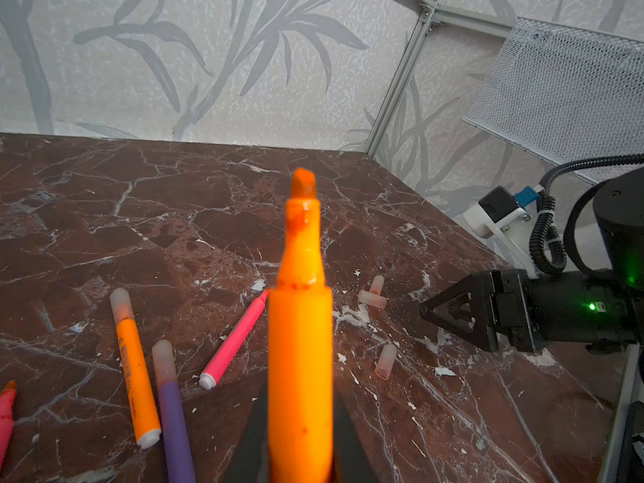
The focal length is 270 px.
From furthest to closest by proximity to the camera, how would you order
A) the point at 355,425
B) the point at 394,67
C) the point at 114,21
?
the point at 394,67
the point at 114,21
the point at 355,425

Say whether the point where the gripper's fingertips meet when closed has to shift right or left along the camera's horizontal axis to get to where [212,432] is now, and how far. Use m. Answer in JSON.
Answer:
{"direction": "left", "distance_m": 0.077}

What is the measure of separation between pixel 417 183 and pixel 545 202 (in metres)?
0.587

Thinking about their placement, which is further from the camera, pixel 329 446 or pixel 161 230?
pixel 161 230

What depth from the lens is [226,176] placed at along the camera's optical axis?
0.486 m

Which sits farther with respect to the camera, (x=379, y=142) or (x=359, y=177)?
(x=379, y=142)

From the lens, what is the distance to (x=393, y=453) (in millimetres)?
246

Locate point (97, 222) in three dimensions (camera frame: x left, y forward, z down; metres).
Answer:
(0.274, 0.309, -0.022)

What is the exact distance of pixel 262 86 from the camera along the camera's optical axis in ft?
1.972

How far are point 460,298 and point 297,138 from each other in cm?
58.0

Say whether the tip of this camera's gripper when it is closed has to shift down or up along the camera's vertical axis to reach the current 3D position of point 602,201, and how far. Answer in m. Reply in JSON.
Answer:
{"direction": "up", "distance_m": 0.076}

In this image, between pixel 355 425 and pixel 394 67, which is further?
pixel 394 67

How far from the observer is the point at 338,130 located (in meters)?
0.815

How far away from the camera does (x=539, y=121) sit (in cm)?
58.1

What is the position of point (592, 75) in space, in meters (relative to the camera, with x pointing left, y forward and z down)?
(-0.484, 0.524, -0.279)

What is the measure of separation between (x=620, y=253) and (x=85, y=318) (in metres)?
0.412

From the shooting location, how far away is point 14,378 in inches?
7.17

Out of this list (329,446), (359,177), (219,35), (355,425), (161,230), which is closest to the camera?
(329,446)

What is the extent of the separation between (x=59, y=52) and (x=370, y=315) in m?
0.584

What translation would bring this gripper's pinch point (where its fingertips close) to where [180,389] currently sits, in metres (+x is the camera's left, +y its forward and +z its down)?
(0.110, 0.124, 0.065)

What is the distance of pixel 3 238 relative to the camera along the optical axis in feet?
0.829

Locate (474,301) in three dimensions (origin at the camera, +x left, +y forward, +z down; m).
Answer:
(-0.143, 0.269, 0.053)

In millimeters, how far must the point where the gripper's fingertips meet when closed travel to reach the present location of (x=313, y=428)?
39

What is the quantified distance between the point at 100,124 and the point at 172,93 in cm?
13.7

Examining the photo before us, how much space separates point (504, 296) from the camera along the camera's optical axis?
0.254 m

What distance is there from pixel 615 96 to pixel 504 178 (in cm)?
21.1

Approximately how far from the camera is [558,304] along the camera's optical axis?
0.803 ft
